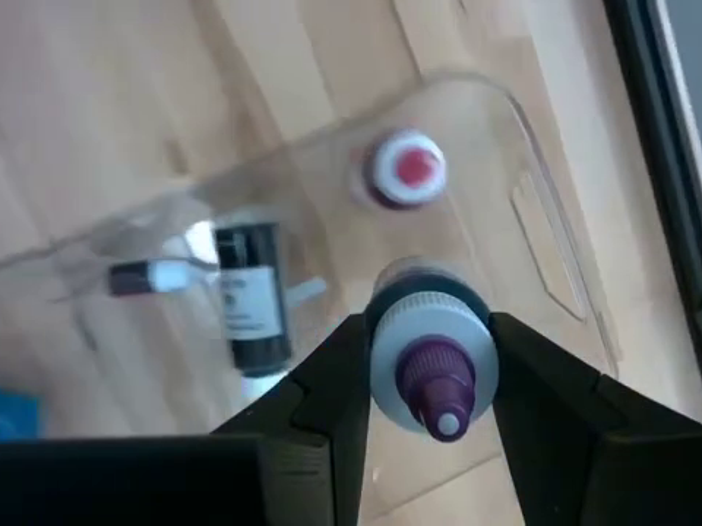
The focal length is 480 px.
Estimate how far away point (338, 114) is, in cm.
28.1
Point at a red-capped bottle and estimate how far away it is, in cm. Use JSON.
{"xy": [407, 167], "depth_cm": 19.0}
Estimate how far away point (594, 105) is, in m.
0.305
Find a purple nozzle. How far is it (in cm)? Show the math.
Position in the image: (427, 364)
Edges: (398, 390), (474, 390)
Size in pixels = 474 - 398 = 76 px
True size ≈ 1.4 cm
Depth = focal length × true size / size in pixels = 480 × 1.4 / 76 = 8.8 cm
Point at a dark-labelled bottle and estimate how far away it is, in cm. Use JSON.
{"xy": [252, 316], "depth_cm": 24.6}
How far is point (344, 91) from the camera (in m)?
0.280
